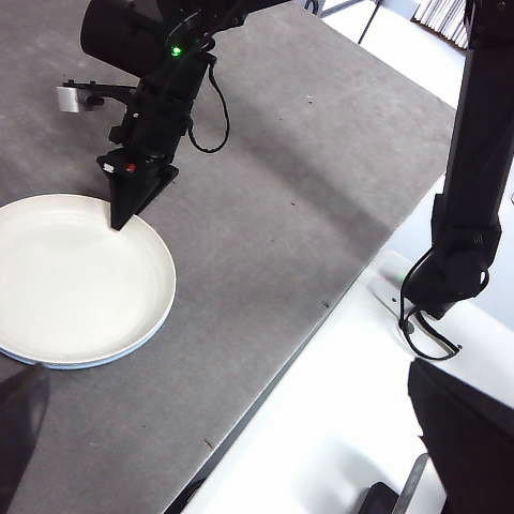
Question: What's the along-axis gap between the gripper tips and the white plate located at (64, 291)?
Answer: about 34.2 centimeters

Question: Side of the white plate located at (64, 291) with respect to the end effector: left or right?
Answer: left

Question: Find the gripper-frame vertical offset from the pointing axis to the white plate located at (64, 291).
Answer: 13.3 centimeters down

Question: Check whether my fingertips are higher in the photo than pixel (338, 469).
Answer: yes

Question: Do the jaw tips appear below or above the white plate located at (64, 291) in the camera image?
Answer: below

